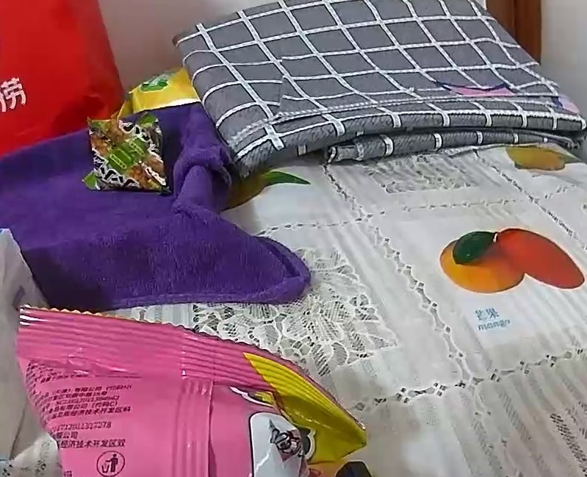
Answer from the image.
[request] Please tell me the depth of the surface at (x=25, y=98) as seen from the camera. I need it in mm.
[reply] I'd say 338 mm.
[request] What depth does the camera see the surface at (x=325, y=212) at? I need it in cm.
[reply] Roughly 25.8 cm.
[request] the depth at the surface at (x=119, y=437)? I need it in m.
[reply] 0.082 m, roughly.
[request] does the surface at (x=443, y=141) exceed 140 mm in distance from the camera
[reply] Yes.
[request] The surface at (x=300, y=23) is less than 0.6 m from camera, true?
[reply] Yes.
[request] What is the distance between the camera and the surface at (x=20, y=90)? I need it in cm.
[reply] 33.3 cm.
